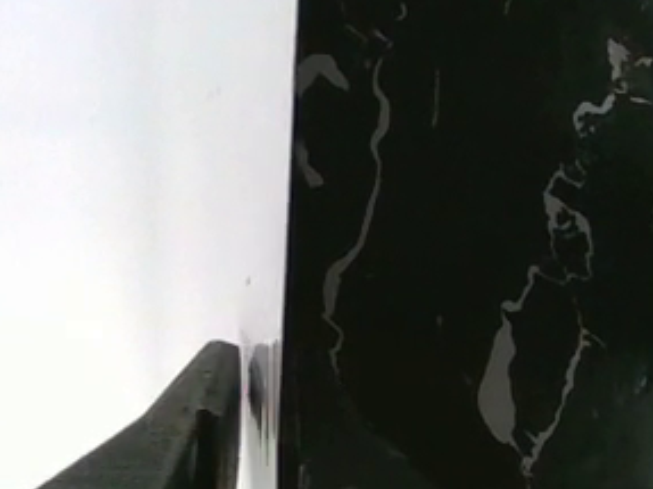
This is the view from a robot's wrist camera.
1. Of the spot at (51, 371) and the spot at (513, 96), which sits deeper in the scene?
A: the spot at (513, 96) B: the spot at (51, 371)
B: the spot at (51, 371)
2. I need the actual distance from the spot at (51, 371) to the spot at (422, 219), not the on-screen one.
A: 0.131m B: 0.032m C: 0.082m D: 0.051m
A: 0.131m
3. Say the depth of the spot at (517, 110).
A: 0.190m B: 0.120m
A: 0.190m
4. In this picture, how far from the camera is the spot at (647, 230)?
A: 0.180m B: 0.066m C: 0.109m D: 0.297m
A: 0.180m
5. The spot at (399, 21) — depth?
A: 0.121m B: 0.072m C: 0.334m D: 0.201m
D: 0.201m
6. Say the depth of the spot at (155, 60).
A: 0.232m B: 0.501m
A: 0.232m
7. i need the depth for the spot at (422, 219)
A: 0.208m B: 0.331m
A: 0.208m
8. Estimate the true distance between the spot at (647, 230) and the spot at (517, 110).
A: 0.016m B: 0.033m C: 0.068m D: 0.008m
B: 0.033m
